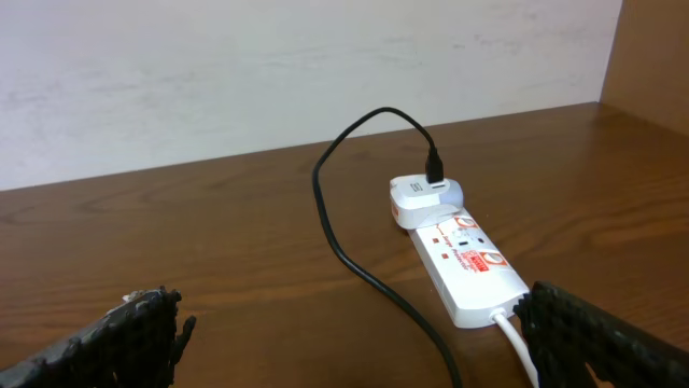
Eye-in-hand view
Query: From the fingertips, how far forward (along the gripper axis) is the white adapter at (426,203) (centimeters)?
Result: About 23.2 centimeters
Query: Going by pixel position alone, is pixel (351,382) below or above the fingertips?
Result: Below
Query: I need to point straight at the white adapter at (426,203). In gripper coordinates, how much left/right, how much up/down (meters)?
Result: 0.081 meters right, 0.078 meters down
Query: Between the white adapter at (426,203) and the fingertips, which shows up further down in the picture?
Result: The fingertips
